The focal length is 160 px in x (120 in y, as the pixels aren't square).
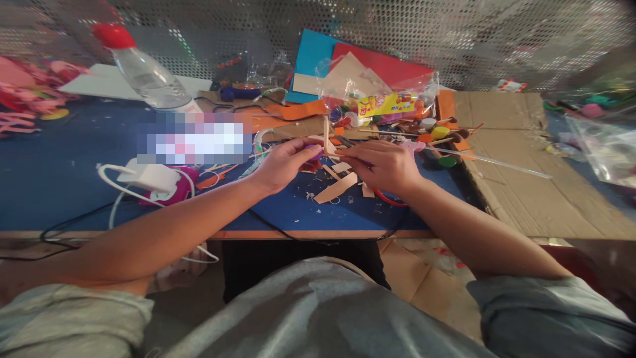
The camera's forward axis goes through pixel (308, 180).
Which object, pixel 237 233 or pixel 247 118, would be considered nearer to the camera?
pixel 237 233

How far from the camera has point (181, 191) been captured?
0.274 metres

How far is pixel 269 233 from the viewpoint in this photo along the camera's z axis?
0.271m

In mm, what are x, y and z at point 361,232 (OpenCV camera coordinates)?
(94, 123, 281)

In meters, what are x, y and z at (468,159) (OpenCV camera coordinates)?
(0.382, -0.069, 0.376)

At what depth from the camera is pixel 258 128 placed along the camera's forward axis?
38.4cm

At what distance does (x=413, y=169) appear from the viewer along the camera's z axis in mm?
232

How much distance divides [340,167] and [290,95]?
0.957ft

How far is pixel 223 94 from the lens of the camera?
41.9cm

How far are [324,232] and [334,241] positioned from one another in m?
0.060

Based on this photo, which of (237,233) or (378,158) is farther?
(237,233)

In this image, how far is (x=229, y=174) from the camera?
32.6 centimetres

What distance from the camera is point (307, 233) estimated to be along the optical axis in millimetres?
274

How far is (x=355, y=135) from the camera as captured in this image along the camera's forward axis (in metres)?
0.397

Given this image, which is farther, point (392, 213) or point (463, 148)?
point (463, 148)

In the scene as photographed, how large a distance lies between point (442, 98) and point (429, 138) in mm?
201

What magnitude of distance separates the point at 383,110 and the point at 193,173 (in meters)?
0.466

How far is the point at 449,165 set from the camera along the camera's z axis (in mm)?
346

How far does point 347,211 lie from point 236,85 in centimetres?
57.9

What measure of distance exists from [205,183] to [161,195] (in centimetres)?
6.8

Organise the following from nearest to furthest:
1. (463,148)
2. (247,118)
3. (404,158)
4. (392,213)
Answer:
(404,158), (392,213), (247,118), (463,148)

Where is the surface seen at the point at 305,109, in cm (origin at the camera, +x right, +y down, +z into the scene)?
(-0.6, -22.9, 38.4)

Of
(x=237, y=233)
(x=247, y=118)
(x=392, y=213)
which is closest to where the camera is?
(x=237, y=233)
